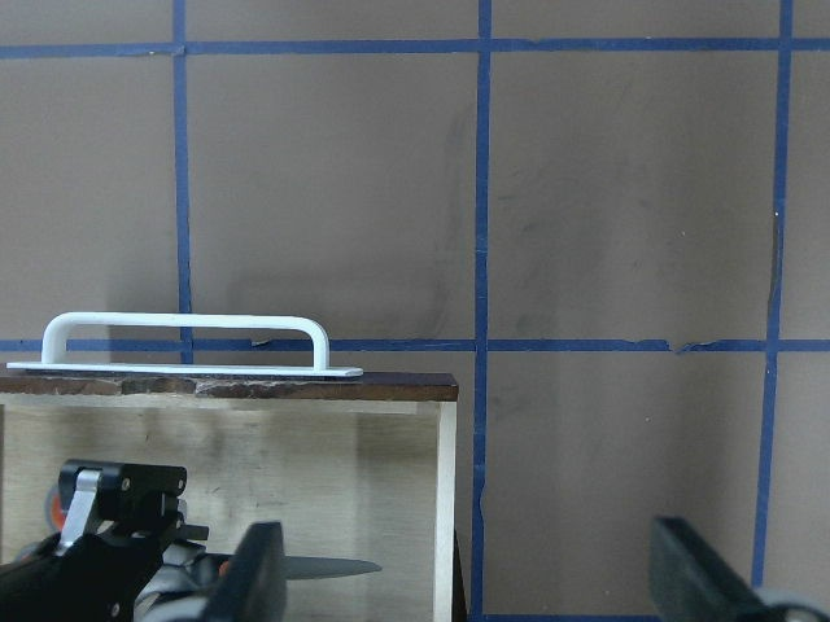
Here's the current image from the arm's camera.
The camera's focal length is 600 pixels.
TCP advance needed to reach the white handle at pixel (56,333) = 19.6 centimeters
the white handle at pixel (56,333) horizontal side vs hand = Left
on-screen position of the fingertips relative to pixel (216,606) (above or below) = Above
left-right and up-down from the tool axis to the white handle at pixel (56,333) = 22.5 centimeters left; 2.7 centimeters up
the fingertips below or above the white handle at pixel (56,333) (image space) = Below
